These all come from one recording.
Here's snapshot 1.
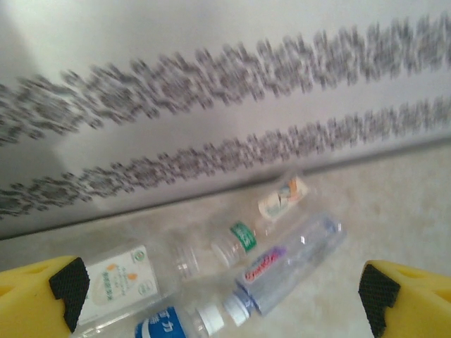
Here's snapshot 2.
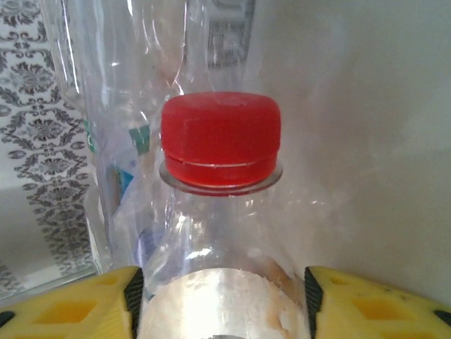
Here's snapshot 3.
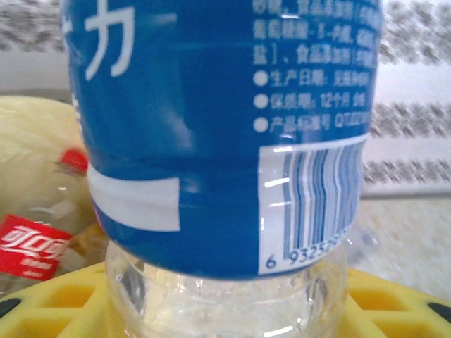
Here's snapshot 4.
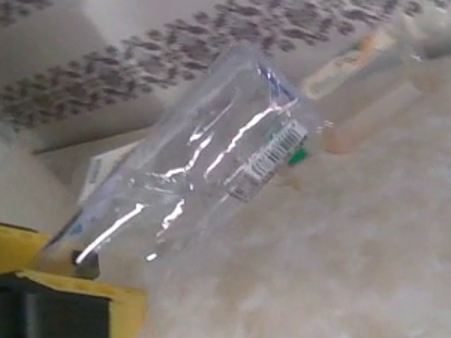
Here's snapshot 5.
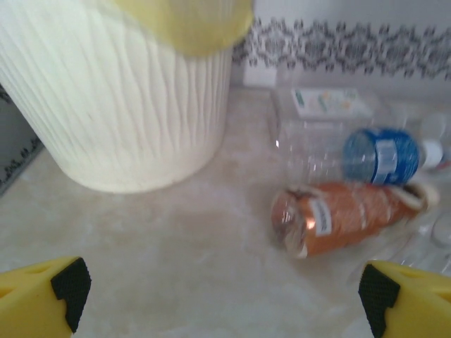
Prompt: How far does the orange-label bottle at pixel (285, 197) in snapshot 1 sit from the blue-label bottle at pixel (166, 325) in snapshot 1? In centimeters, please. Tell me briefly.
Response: Around 20.7cm.

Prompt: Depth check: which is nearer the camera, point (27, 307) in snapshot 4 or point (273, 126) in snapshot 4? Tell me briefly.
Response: Going with point (27, 307) in snapshot 4.

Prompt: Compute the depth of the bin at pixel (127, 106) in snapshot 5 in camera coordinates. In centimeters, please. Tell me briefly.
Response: About 21.7cm from the camera.

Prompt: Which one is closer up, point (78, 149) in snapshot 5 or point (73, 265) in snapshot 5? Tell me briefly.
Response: Point (73, 265) in snapshot 5 is the nearer one.

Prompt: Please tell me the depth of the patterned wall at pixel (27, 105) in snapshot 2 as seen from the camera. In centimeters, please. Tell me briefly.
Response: Maybe 24.3cm.

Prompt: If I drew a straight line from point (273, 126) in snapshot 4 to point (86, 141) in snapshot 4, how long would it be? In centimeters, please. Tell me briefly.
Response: Roughly 53.0cm in a straight line.

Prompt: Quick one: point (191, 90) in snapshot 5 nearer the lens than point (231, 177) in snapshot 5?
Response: Yes.

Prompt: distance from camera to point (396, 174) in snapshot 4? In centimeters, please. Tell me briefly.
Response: Around 43.0cm.

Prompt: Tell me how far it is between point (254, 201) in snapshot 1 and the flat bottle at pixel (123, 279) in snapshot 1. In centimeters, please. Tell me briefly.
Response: Around 21.5cm, point to point.

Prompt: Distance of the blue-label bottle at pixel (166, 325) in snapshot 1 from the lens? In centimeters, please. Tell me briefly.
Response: Approximately 28.3cm.

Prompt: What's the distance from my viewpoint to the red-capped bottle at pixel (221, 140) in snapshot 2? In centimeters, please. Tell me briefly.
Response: The depth is 6.9cm.

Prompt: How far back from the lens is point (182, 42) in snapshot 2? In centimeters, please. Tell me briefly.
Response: That's 11.5cm.

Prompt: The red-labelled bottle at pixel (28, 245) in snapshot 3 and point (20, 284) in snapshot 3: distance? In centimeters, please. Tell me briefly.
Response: Looks like 3.3cm.

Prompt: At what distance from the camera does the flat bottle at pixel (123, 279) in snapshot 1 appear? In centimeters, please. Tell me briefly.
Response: 31.9cm, roughly.

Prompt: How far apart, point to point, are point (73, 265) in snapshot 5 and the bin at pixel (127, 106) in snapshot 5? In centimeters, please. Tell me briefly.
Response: Best guess: 15.6cm.

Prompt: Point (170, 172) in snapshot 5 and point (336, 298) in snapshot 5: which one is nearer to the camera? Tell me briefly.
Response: Point (336, 298) in snapshot 5 sits closer.

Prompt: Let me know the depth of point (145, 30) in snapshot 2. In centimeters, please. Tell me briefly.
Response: The camera is 11.6cm from point (145, 30) in snapshot 2.

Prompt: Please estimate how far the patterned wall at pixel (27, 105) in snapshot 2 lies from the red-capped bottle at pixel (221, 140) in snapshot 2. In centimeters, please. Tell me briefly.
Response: Best guess: 24.7cm.

